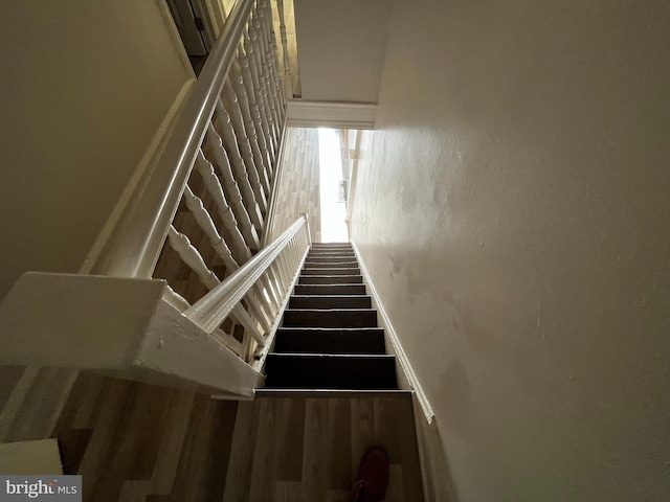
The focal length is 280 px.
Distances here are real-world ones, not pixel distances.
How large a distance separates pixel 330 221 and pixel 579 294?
656 cm

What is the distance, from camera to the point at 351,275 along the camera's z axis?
3.33 meters

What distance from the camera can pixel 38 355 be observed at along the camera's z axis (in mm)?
357

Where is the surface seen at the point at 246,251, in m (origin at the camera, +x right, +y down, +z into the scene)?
(-0.44, 0.00, 1.43)

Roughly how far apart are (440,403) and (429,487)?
1.30ft

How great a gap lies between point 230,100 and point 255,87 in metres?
0.47

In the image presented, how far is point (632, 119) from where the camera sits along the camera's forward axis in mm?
315

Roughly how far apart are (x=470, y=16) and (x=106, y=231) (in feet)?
5.23

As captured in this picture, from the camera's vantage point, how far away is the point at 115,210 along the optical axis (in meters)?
1.37

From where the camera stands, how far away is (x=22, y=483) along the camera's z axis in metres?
0.76

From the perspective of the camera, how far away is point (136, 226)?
0.55 metres

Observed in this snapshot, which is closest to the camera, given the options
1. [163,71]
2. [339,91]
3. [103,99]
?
[103,99]

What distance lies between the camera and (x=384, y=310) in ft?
6.17

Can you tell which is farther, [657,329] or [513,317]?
[513,317]

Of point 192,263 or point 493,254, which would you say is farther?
point 192,263

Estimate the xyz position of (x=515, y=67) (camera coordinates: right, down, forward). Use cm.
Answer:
(33, -34, 53)

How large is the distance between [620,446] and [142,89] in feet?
7.26

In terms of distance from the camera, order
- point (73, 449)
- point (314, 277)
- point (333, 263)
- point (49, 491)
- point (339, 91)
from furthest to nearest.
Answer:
1. point (333, 263)
2. point (314, 277)
3. point (339, 91)
4. point (73, 449)
5. point (49, 491)

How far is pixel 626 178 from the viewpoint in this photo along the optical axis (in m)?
0.32

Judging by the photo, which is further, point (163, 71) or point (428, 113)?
point (163, 71)

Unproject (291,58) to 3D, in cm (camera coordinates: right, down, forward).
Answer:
(-43, -193, 284)

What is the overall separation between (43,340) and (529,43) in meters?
0.86

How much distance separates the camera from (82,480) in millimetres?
1007
